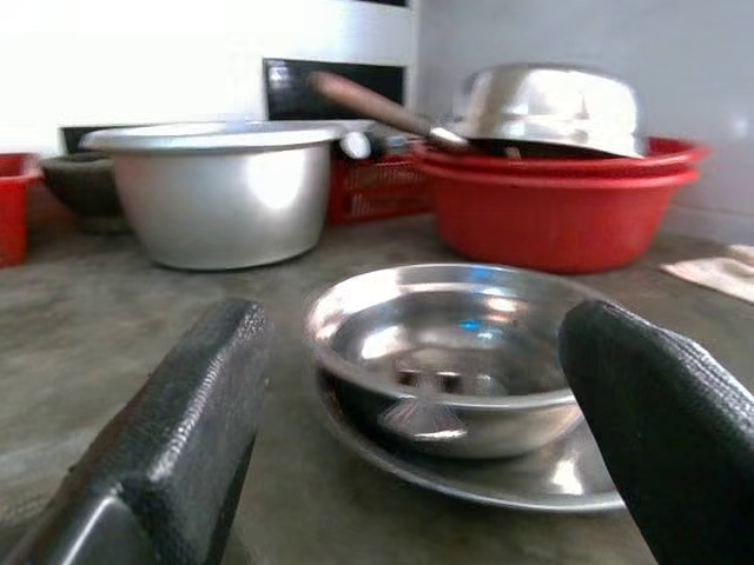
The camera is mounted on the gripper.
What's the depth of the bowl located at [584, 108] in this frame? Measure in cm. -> about 42.5 cm
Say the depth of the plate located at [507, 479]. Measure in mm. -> about 189 mm
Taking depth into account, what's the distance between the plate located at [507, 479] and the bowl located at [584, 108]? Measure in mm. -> about 355 mm
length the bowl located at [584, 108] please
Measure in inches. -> about 6.7 in
